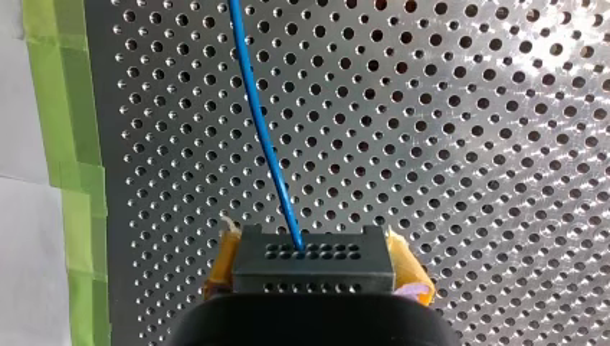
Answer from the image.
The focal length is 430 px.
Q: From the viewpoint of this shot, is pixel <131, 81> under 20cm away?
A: No
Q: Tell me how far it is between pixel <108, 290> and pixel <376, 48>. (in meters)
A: 0.323m
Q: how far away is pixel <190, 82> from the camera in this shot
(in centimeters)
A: 33.0cm
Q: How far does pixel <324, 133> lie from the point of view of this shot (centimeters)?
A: 33.4cm
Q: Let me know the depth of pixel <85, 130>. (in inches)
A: 13.9in
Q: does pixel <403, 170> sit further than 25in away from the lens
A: No
